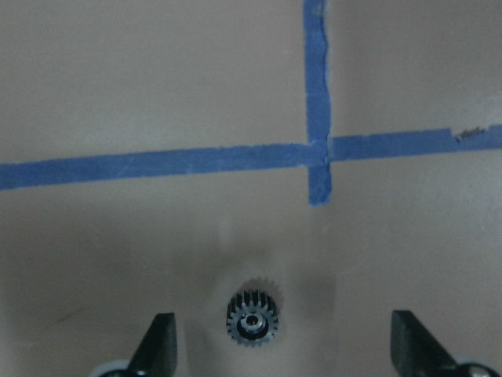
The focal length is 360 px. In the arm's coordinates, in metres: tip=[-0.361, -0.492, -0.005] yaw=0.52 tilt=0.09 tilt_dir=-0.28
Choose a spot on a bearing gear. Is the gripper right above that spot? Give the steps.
Bearing gear: pixel (252, 312)
Going straight down, the gripper lands at: (281, 320)
Error right in the picture ≈ -0.012 m
Error up in the picture ≈ 0.007 m
Picture right, in the arm's axes = (cos(yaw), sin(yaw)) = (cos(0.52), sin(0.52)) = (0.868, 0.497)
Picture up, in the arm's axes = (-sin(yaw), cos(yaw)) = (-0.497, 0.868)
Move = error right × picture right + error up × picture up = -0.012 × (0.868, 0.497) + 0.007 × (-0.497, 0.868) = (-0.014, 0.000) m
New position = tip + move = (-0.361, -0.492) + (-0.014, 0.000) = (-0.375, -0.492) m
Length of the move = √((-0.014)² + 0.000²) = 0.014 m
Lined up (within 0.02 m)? 0.014 < 0.02, so yes
